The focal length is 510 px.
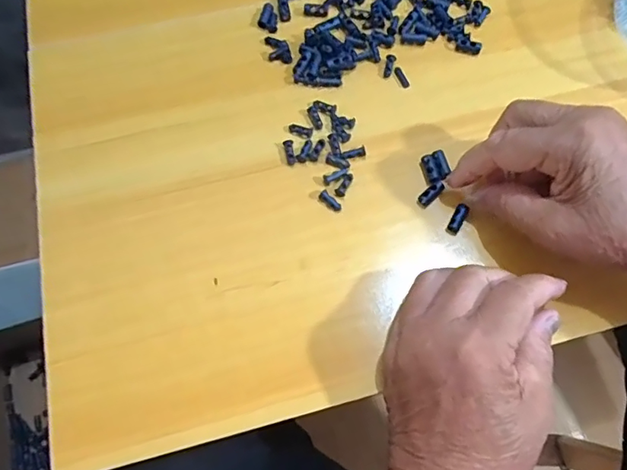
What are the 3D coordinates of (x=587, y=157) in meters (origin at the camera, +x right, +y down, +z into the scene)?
(0.136, -0.038, 0.243)

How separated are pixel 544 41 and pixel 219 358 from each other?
0.321 meters

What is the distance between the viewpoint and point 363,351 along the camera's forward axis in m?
0.295

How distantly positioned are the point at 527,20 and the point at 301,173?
212 mm

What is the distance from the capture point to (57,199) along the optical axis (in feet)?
1.115

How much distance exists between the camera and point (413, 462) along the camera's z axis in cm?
24.5

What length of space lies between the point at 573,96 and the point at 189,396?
1.054 feet

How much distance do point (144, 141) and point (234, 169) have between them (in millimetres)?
66

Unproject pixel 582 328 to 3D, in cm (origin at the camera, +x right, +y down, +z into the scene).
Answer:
(16.0, 5.6, 29.0)

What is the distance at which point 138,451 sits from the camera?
11.56 inches

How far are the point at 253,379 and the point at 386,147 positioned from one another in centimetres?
17.2

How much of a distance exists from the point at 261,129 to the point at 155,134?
0.236 ft

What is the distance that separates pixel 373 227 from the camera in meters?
0.325

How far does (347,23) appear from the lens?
377 mm

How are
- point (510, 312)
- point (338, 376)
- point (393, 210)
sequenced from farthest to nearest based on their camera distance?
1. point (393, 210)
2. point (338, 376)
3. point (510, 312)

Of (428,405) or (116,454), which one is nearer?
(428,405)

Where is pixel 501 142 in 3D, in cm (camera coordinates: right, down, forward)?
(10.6, -5.2, 27.7)

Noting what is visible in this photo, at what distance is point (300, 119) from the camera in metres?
0.355

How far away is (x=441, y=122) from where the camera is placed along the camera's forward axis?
346 mm

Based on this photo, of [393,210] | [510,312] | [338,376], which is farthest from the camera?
[393,210]

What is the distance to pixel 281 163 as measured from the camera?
0.344m

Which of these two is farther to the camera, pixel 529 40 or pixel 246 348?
pixel 529 40

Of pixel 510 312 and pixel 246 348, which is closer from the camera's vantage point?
pixel 510 312
